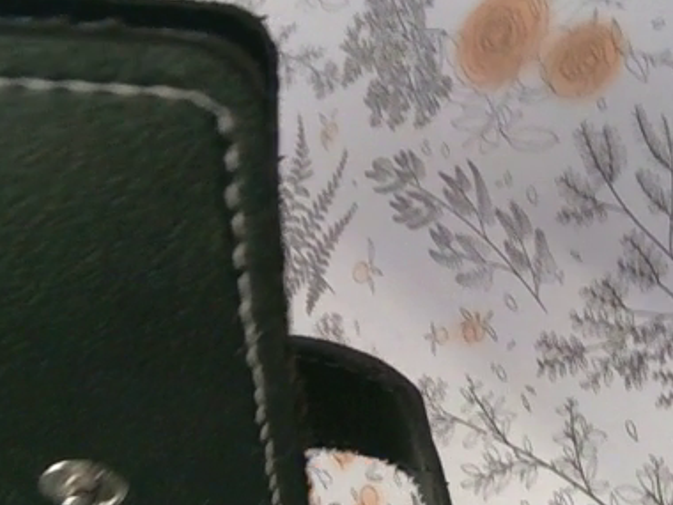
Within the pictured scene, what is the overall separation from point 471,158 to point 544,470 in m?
0.116

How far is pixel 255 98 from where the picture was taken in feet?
0.191

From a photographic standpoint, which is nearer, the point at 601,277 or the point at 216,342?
the point at 216,342

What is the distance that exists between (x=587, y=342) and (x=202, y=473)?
0.164 metres

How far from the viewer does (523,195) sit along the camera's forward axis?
255mm

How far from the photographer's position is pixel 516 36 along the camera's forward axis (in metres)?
0.277

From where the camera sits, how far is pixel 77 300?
0.070m

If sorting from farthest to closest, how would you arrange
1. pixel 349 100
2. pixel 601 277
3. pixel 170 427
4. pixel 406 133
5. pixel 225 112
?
pixel 349 100
pixel 406 133
pixel 601 277
pixel 170 427
pixel 225 112

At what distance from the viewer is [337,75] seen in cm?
35.2

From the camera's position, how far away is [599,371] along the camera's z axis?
216 millimetres

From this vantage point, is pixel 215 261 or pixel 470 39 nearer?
pixel 215 261

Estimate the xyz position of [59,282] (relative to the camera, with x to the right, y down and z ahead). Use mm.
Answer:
(-23, 3, 69)

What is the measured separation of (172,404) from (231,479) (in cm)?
1.3

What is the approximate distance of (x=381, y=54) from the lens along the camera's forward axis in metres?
0.333

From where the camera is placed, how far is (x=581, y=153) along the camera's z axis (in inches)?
9.52

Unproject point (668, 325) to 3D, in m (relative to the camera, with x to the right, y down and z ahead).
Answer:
(0.094, 0.020, 0.204)

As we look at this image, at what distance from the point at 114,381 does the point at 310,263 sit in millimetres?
255

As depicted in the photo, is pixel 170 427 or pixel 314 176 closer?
pixel 170 427

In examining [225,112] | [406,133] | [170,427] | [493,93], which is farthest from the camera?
[406,133]

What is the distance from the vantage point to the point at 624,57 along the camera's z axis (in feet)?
0.786

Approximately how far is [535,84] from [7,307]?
0.742ft

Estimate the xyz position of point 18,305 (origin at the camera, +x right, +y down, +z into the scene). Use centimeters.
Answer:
(-2.7, 0.5, 7.1)
